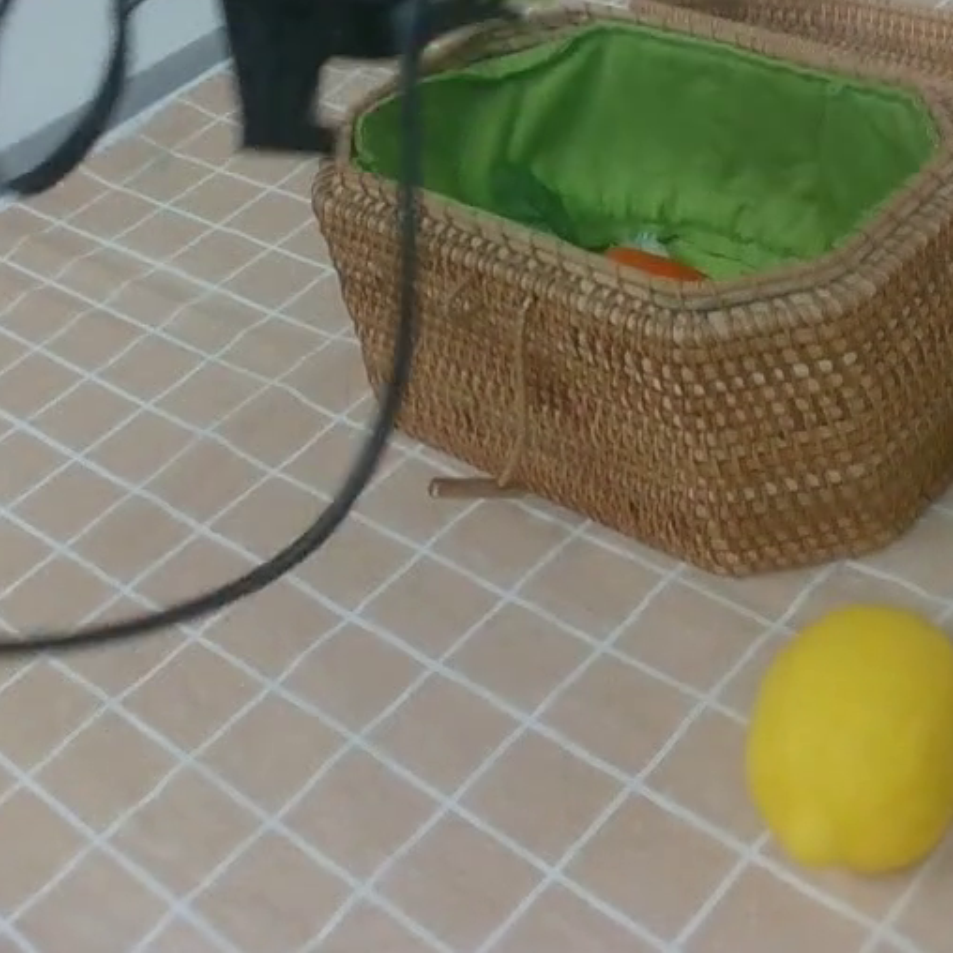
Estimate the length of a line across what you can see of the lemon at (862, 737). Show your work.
True span ≈ 7.7 cm
Endpoints: (862, 606), (862, 873)
Span in the image = 873 - 606 = 267 px
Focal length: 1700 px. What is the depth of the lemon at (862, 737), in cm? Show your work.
Depth = focal length · true span / span in the image = 1700 · 7.7 / 267 = 49.0 cm
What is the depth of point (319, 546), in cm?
69.5
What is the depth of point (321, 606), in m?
0.668
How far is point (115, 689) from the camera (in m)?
0.656
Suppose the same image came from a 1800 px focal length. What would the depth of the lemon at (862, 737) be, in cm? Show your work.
Depth = focal length · true span / span in the image = 1800 · 7.7 / 267 = 51.9 cm
